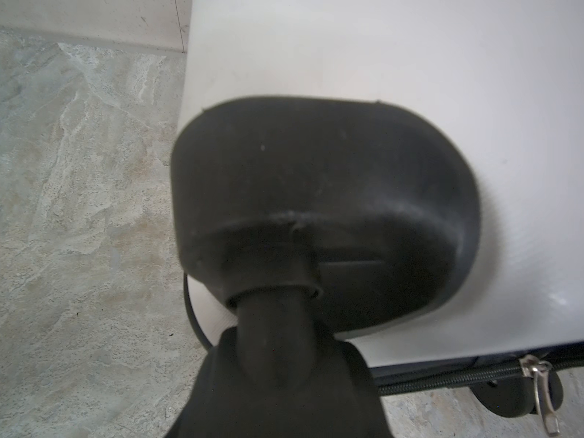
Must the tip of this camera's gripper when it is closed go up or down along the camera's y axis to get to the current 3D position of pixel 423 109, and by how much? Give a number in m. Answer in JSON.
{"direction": "up", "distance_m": 0.080}

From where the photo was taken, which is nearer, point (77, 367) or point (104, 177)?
point (77, 367)

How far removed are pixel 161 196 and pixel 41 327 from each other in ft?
0.510

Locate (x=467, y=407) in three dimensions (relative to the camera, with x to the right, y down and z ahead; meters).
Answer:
(0.179, 0.180, 0.253)

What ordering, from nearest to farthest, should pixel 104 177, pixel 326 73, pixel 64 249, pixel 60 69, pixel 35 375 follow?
pixel 326 73, pixel 35 375, pixel 64 249, pixel 104 177, pixel 60 69

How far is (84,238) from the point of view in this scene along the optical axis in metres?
0.240

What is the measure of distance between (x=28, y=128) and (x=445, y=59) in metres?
0.414

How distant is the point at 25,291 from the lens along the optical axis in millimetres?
210

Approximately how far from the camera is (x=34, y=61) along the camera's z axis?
31.8cm

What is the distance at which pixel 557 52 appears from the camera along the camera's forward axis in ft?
0.224

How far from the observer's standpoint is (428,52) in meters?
0.067

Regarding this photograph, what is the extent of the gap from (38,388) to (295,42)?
0.300 meters

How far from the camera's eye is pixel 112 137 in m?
0.295

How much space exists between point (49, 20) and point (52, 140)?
0.728 ft

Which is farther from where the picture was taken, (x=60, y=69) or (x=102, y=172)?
(x=60, y=69)

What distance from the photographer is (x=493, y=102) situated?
0.214ft

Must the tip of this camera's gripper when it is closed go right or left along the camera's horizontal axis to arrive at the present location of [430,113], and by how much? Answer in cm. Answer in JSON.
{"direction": "right", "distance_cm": 4.0}

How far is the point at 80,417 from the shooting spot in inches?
7.21

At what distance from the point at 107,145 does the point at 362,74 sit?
33.3 centimetres

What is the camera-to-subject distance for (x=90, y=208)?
253mm

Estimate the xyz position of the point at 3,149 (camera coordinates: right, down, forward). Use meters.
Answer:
(-0.326, -0.074, 0.260)

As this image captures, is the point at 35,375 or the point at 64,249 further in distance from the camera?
the point at 64,249

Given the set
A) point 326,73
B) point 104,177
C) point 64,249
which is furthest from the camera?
point 104,177

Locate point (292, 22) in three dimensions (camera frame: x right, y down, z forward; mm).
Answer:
(0, -50, 70)

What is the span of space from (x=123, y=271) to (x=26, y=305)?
0.273ft

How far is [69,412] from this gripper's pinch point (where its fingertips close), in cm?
22.1

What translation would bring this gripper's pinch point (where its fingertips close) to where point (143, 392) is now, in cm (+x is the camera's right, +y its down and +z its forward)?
(-12.3, 8.7, 10.8)
